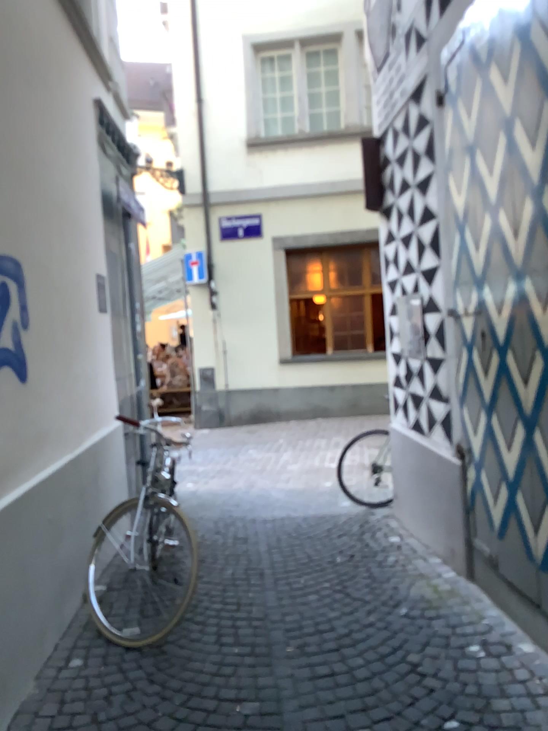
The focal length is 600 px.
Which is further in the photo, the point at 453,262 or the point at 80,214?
the point at 80,214

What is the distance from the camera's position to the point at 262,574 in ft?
12.0

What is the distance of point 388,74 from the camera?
4121mm

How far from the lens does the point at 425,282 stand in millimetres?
3652

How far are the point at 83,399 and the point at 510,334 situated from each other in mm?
2506

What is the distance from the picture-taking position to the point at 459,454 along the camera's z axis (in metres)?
3.27

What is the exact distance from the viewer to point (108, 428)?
14.5ft

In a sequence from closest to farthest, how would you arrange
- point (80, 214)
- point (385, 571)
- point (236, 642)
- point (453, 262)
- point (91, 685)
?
point (91, 685)
point (236, 642)
point (453, 262)
point (385, 571)
point (80, 214)

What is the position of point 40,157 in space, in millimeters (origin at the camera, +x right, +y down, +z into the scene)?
(-1187, -1022, 3076)

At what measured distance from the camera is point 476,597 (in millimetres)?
3023

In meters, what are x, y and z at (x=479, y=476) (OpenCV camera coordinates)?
(1.02, 0.59, 2.97)

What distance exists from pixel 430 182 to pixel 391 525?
2.46m

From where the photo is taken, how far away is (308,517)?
4.80m

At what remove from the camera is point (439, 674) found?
7.96 feet

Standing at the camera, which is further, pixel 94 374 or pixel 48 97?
pixel 94 374

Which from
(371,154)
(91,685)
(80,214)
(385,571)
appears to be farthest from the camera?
(371,154)

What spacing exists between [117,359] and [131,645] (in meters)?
2.64

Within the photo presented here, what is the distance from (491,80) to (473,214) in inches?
22.6

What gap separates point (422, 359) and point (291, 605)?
1.69m

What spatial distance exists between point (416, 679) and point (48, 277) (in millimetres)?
2549

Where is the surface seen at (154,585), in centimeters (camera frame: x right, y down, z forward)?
(-57, 110, 292)

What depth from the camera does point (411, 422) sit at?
164 inches
